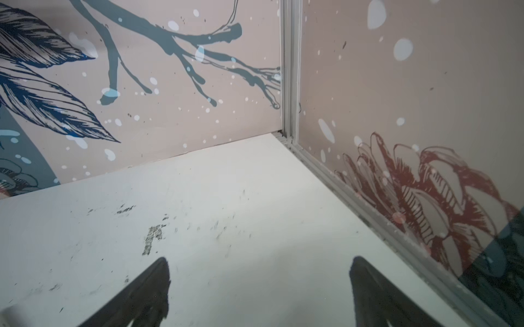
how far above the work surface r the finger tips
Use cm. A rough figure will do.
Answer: 13 cm
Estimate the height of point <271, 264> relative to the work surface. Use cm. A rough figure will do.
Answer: 0 cm
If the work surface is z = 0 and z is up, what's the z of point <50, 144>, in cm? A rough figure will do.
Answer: 7 cm
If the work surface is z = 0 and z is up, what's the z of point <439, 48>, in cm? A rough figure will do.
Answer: 20 cm
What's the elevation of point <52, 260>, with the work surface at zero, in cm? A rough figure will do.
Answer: 0 cm
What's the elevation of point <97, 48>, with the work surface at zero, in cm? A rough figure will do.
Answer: 22 cm
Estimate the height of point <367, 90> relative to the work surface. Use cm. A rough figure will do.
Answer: 14 cm
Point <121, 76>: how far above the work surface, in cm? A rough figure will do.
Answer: 17 cm
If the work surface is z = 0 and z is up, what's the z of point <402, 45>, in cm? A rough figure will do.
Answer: 20 cm
